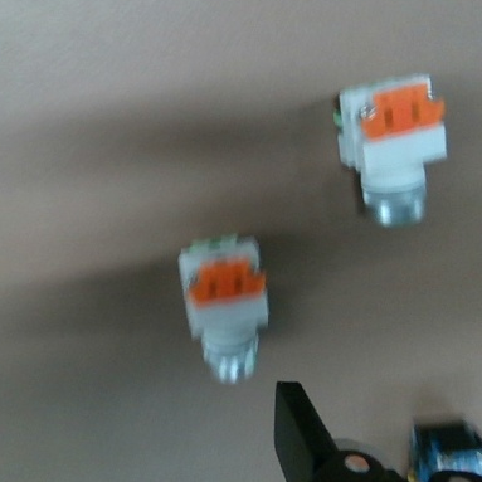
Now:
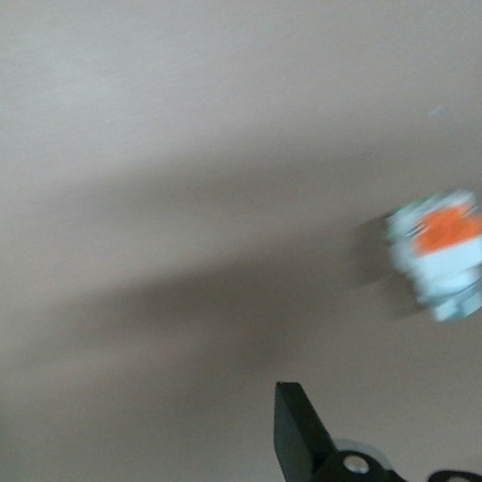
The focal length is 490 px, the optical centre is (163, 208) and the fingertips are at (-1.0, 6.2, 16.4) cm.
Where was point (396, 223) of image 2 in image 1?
[344, 105]
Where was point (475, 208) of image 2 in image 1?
[431, 95]
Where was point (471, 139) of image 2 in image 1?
[442, 10]
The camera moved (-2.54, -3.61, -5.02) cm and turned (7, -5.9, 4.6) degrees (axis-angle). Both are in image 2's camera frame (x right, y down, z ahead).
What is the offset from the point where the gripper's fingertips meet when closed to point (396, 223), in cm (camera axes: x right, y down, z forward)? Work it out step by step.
Same point in image 1: (344, 105)
Lens distortion: small
Corrected for the turn = (344, 105) rotated by (-7, 5.9, -4.6) degrees = (393, 147)
Parallax in y = 147 - 223 = -76 px
Pixels from centre = 147 - 208 = -61 px
Depth = (focal length * move down - pixels from centre * move ahead) / parallax = (490 * (-3.61) - (-61) * (-5.02)) / (-76) = (-1768.9 - 306.22) / (-76) = -2075.12 / (-76) = 27.3 cm
Right of the camera = (x - centre x) * depth / focal length = (396 - 163) * 27.3 / 490 = 13.0 cm
Down from the camera = (y - centre y) * depth / focal length = (223 - 208) * 27.3 / 490 = 0.8 cm
From the fingertips = (right, down, depth) - fingertips = (13.0, 0.8, 27.3) - (-1.0, 6.2, 16.4) = (14.0, -5.4, 10.9) cm
If I closed now, would that point be between the fingertips? no
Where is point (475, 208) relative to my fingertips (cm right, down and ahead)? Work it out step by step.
Same point in image 1: (431, 95)
Lens distortion: small
Corrected for the turn = (431, 95) rotated by (-7, 5.9, -4.6) degrees = (485, 128)
Parallax in y = 128 - 208 = -80 px
Pixels from centre = 128 - 208 = -80 px
Depth = (focal length * move down - pixels from centre * move ahead) / parallax = (490 * (-3.61) - (-80) * (-5.02)) / (-80) = (-1768.9 - 401.6) / (-80) = -2170.5 / (-80) = 27.1 cm
Right of the camera = (x - centre x) * depth / focal length = (475 - 163) * 27.1 / 490 = 17.3 cm
Down from the camera = (y - centre y) * depth / focal length = (208 - 208) * 27.1 / 490 = 0.0 cm
From the fingertips = (right, down, depth) - fingertips = (17.3, 0.0, 27.1) - (-1.0, 6.2, 16.4) = (18.3, -6.2, 10.7) cm
If I closed now, would that point be between the fingertips? no
